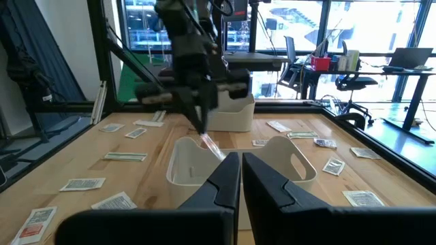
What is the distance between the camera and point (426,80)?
2.69 metres, roughly.
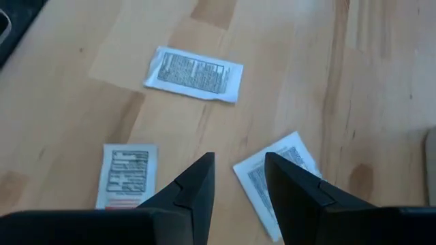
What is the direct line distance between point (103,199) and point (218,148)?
My estimate is 0.07 metres.
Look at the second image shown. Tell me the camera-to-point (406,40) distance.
0.19 metres from the camera.
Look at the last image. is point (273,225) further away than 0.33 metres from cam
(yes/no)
No
